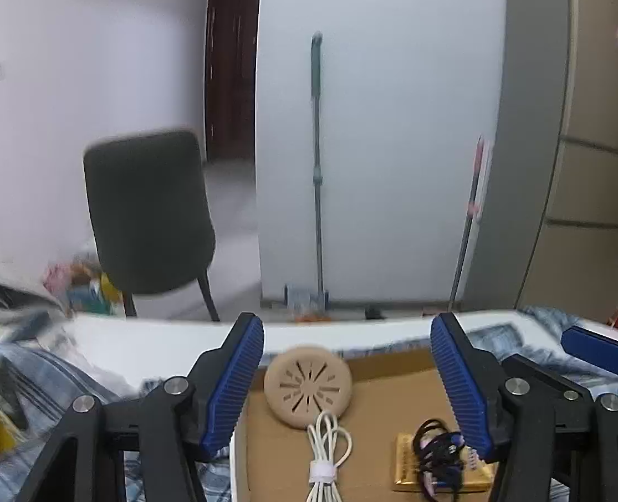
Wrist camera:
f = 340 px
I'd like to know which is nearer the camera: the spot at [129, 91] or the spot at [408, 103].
the spot at [408, 103]
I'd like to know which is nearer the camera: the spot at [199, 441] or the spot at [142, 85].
the spot at [199, 441]
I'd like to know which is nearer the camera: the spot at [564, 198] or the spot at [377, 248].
the spot at [564, 198]
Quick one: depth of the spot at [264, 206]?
1.40m
